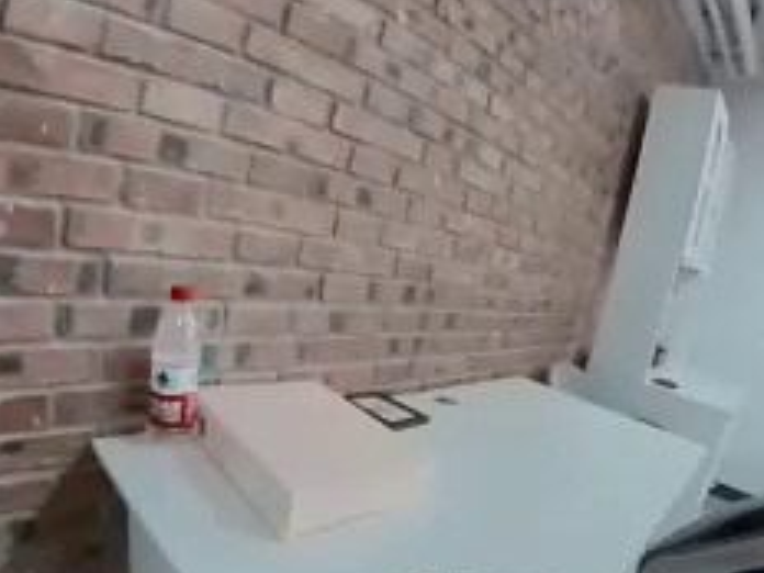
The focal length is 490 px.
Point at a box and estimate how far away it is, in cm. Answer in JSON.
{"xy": [307, 459], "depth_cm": 59.8}
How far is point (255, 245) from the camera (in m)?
0.75
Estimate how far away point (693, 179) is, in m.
1.74
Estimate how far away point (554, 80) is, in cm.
131.4
